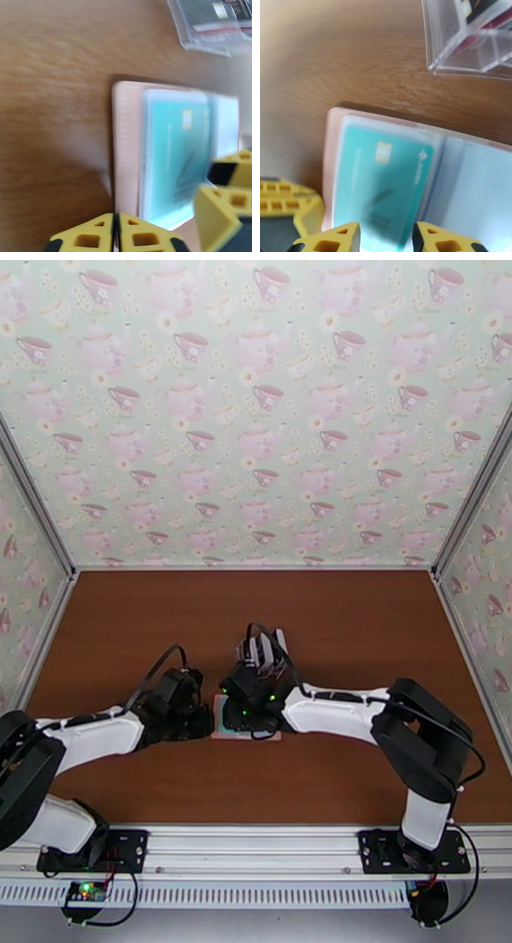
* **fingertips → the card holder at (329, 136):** 0.076 m.
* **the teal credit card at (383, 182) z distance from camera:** 0.104 m.
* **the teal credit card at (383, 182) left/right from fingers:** Left by 0.008 m.
